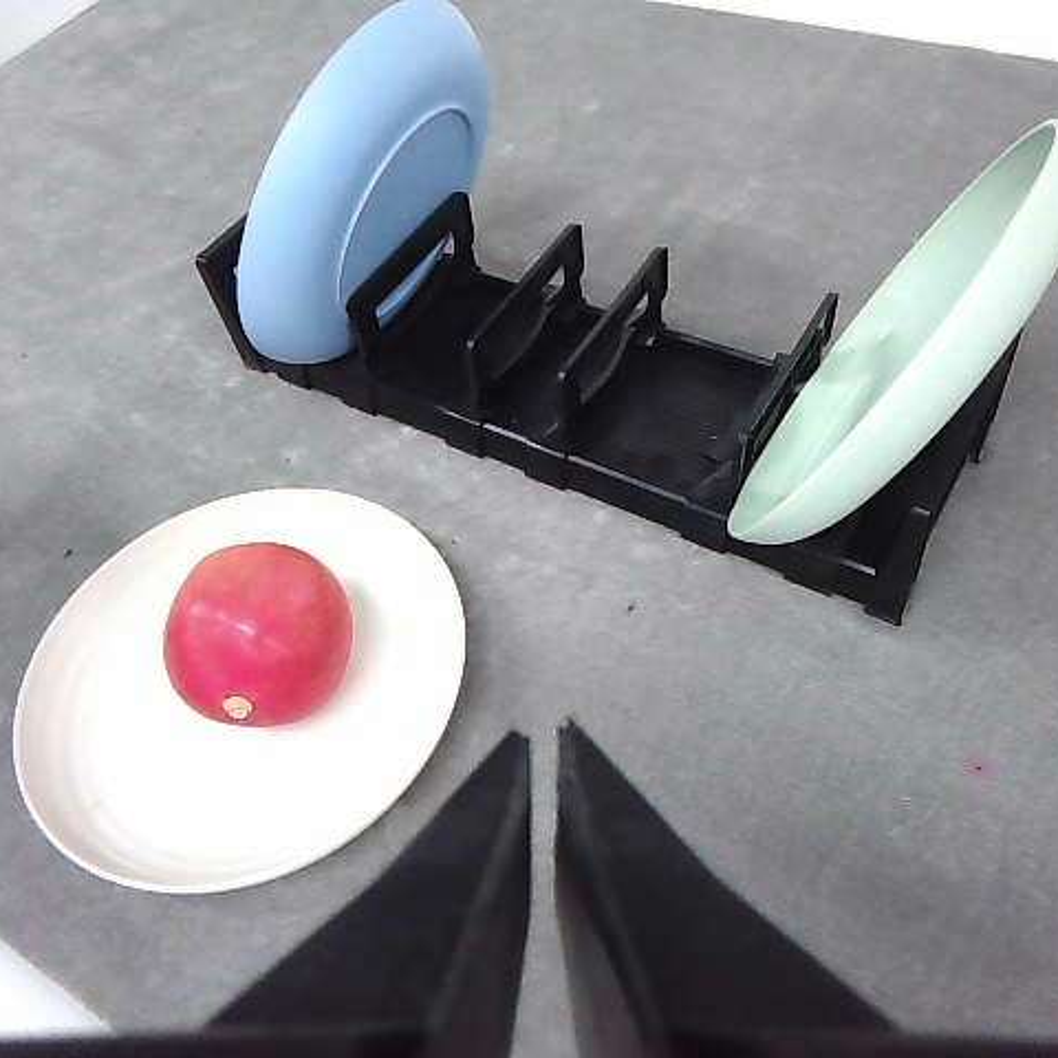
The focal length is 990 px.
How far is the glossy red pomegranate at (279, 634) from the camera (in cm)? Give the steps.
Physical size ≈ 7.6 cm
Opposite edges: (166, 634), (351, 634)
Size in pixels = 351 − 166 = 185 px
Depth = focal length × physical size / size in pixels = 990 × 7.6 / 185 = 40.7 cm
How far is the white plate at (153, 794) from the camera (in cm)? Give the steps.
Physical size ≈ 20.1 cm
Opposite edges: (72, 858), (407, 523)
Size in pixels = √((407 − 72)² + (858 − 523)²) = 474 px
Depth = focal length × physical size / size in pixels = 990 × 20.1 / 474 = 42.0 cm
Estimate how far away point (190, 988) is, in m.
0.389
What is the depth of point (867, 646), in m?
0.444
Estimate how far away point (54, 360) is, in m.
0.631
